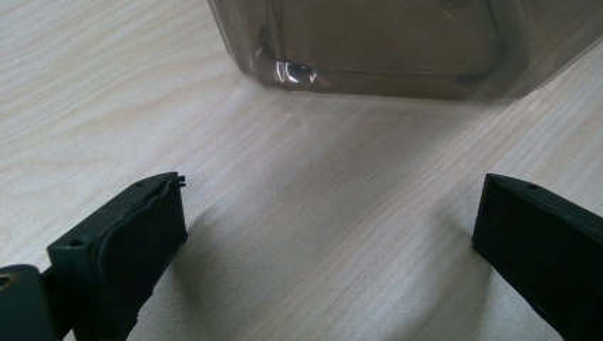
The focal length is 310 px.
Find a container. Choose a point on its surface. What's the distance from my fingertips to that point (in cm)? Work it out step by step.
Where the fingertips would meet: pixel (327, 191), depth ~ 11.4 cm
Container: pixel (397, 49), depth ~ 13.5 cm
Forward = object depth - fingertip depth = 13.5 - 11.4 = 2.1 cm
Right of the fingertips ~ 3.2 cm
Down from the fingertips ~ -6.1 cm
Straight-line distance = sqrt(forward**2 + right**2 + down**2) = sqrt(2.1**2 + 3.2**2 + (-6.1)**2) = 7.2 cm
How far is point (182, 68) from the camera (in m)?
0.130
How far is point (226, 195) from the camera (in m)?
0.105
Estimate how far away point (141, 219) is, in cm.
6.8
